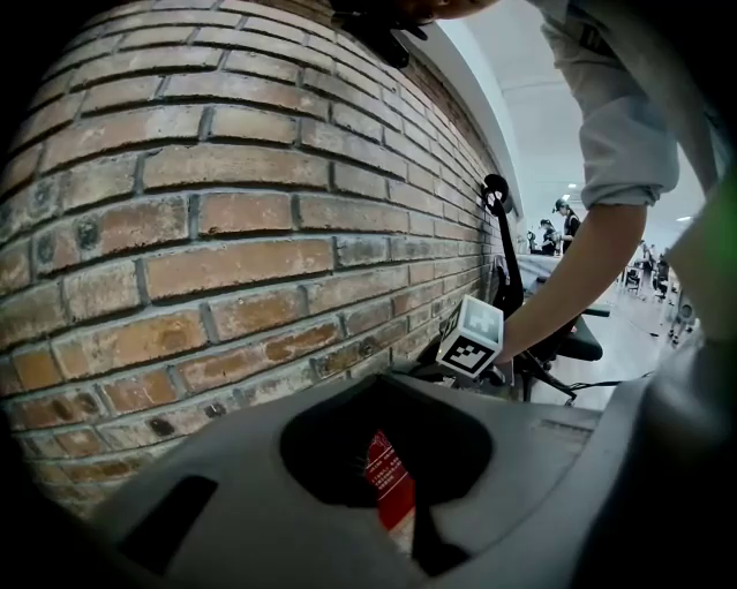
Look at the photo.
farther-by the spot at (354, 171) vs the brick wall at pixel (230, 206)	3.8 inches
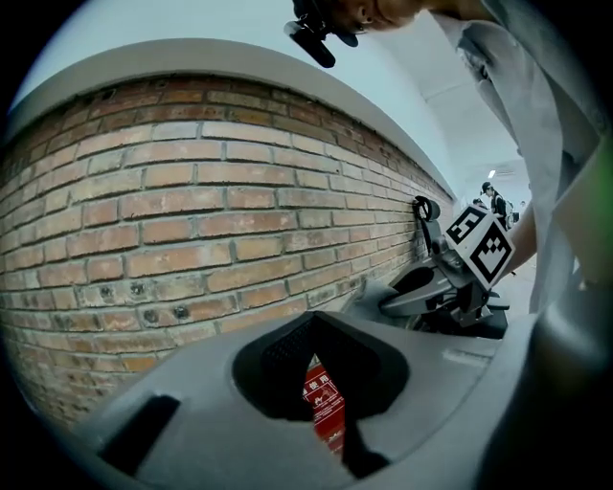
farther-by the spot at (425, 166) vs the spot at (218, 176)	22.7 inches
